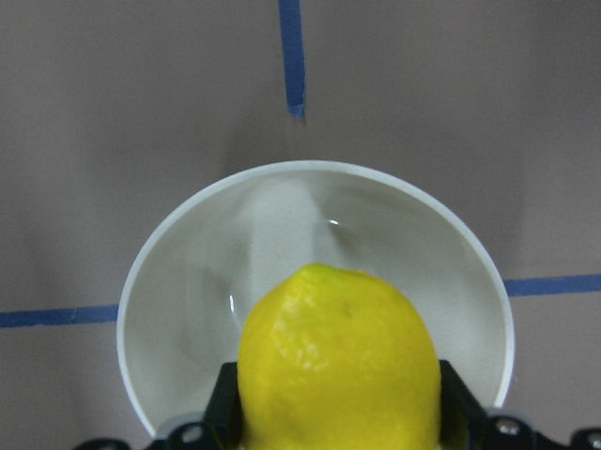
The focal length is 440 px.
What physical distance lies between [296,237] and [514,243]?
0.11 m

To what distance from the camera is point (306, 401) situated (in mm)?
121

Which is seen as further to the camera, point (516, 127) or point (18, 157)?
point (18, 157)

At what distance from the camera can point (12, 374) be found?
0.26 m

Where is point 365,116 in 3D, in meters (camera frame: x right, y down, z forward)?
(0.031, -0.053, 0.211)

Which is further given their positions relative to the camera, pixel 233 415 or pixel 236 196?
pixel 236 196

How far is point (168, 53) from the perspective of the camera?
0.689ft

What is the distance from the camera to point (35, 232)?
0.785ft

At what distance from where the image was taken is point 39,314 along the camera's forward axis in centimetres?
25.0

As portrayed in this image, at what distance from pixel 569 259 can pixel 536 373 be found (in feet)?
0.22

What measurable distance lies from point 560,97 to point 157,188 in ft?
0.66

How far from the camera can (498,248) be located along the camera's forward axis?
0.734 ft

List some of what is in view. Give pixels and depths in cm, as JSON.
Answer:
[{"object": "bowl", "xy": [189, 282], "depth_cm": 21.0}, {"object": "lemon", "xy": [338, 360], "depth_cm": 12.3}]

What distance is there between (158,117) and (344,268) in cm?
12.2

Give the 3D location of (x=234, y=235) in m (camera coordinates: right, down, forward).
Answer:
(-0.034, 0.005, 0.217)

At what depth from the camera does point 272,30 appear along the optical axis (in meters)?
0.20

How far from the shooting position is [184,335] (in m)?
0.21

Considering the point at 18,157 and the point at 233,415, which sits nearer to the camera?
the point at 233,415
